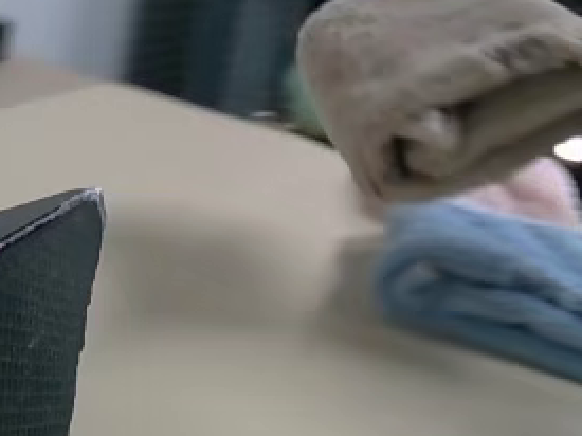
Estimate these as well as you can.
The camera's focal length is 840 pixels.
- Range to the towel at column 475, row 68 (mm)?
- Approximately 329 millimeters.
- How far is the towel at column 475, row 68 to the point at column 70, row 303 (mm)?
- Straight line: 265 millimeters.
- Along the viewing direction, how far away is the point at column 530, row 134 (mm)?
- It's 341 millimeters away.
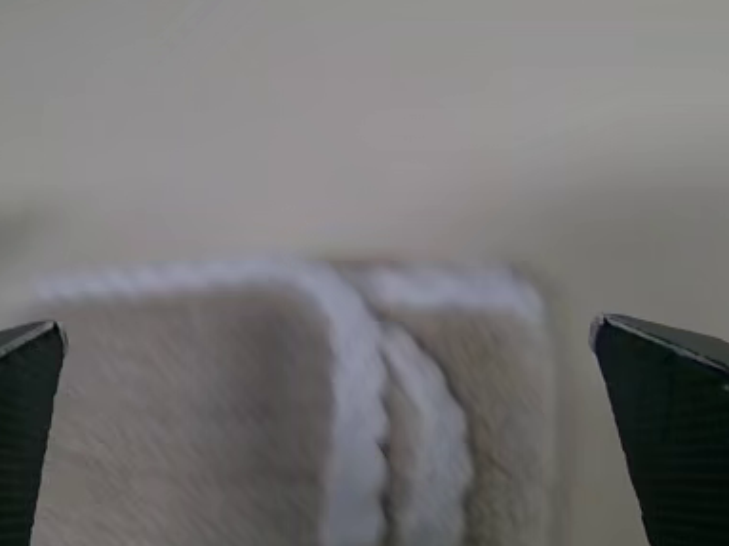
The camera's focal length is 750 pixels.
- Range to the point at column 625, row 442 (mm)?
- Approximately 98 millimeters.
- How far is the point at column 176, row 533 to the point at column 415, row 449 (mm)?
- Straight line: 59 millimeters.
- Along the viewing direction, how far away is the point at column 724, row 449 (mm)?
- It's 78 millimeters away.
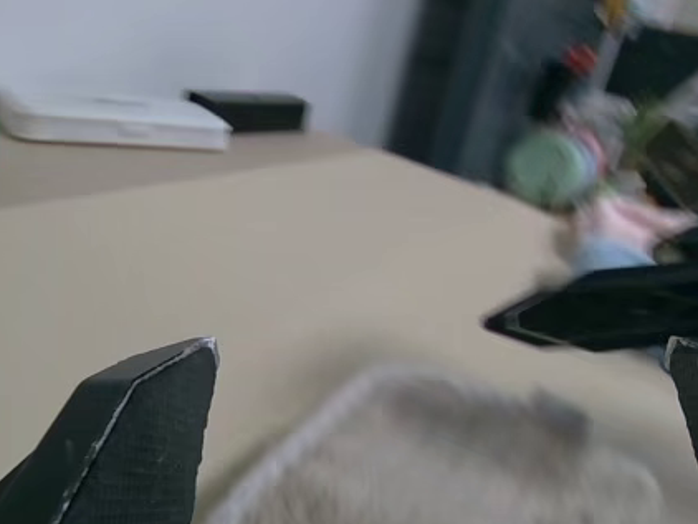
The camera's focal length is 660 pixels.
- Range to the point at column 152, row 483 (mm)?
- Approximately 77 millimeters.
- How far is the point at column 172, row 463 to the point at column 530, row 523 (mm)?
- Straight line: 124 millimeters.
- Along the viewing direction, how far away is the point at column 530, row 523 (mm)?
- It's 173 millimeters away.
